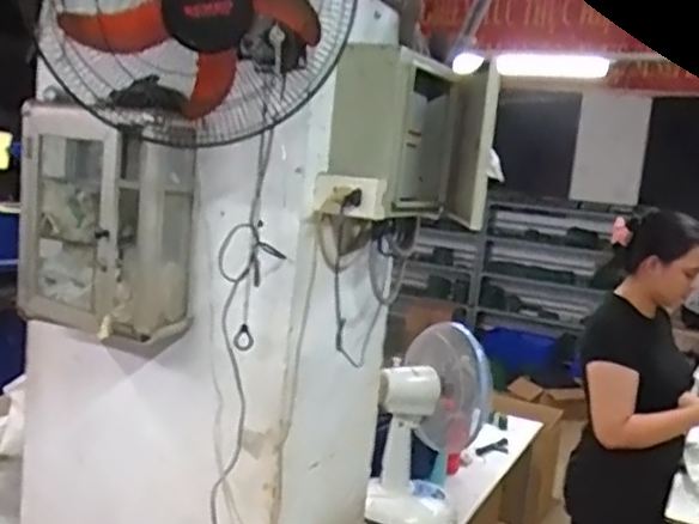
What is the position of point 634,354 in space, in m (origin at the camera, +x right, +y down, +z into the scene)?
(0.776, 0.252, 2.023)

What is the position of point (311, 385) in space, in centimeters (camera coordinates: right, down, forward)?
(-7.4, 24.3, 146.2)

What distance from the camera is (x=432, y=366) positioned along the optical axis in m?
2.105

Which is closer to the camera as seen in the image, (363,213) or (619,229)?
(363,213)

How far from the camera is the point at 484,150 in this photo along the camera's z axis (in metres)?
1.275

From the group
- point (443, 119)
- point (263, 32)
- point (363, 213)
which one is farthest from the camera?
point (443, 119)

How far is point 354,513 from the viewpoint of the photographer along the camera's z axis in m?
1.819

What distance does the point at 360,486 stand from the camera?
1831mm

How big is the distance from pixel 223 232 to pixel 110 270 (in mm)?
211

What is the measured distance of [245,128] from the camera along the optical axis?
4.126 feet

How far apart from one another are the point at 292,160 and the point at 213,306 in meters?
0.286

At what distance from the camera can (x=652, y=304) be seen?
1980 millimetres

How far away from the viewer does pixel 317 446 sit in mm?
1580

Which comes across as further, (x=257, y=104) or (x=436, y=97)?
(x=436, y=97)

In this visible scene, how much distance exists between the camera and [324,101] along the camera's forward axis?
1305 mm

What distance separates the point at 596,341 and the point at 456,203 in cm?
77.1

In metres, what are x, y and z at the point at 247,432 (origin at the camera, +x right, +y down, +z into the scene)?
(-0.196, 0.326, 1.422)

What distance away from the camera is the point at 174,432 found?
1535 millimetres

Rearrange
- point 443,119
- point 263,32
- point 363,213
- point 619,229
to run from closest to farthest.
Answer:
point 263,32
point 363,213
point 443,119
point 619,229

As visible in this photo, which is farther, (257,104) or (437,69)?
(437,69)

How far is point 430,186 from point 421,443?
874mm

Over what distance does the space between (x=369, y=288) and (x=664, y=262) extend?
2.661ft

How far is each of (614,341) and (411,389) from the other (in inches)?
22.60
